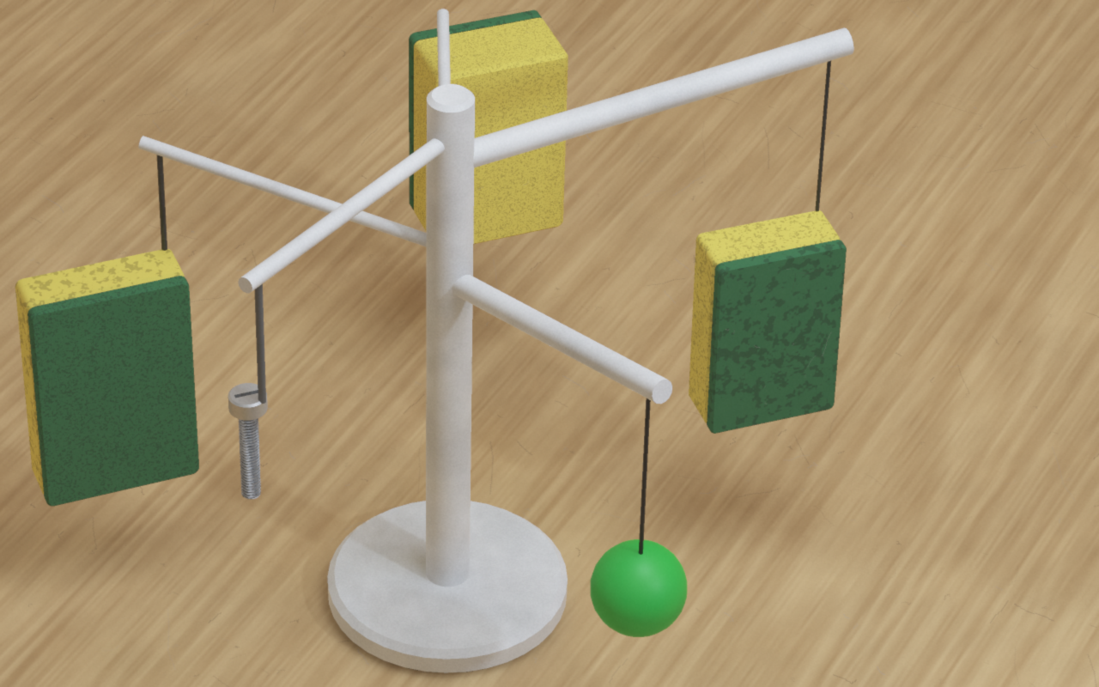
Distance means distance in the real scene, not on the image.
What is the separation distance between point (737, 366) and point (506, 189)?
0.575ft

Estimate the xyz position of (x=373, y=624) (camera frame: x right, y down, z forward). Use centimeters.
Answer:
(-7.7, 12.2, 160.7)

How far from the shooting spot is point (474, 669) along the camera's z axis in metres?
1.60

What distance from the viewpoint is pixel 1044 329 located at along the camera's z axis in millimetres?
1808

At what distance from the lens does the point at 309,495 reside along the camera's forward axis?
169.7 cm

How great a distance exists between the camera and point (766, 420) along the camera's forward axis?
161.2 cm

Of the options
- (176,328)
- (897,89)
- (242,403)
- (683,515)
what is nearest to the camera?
(242,403)

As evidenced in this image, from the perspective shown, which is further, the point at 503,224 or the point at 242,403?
the point at 503,224

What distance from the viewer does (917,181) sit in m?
1.91

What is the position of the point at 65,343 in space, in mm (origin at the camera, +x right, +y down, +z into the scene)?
(-202, 0, 1547)

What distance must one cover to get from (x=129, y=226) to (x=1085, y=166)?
49.4cm

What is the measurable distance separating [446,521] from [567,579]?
68mm

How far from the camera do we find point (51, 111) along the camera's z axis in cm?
193.8

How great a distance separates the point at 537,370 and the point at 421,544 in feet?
0.51

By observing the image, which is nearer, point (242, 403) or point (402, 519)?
point (242, 403)

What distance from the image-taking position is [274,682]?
159.8 centimetres

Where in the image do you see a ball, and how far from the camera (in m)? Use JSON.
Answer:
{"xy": [638, 588], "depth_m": 1.489}

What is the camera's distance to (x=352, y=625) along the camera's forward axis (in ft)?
5.28
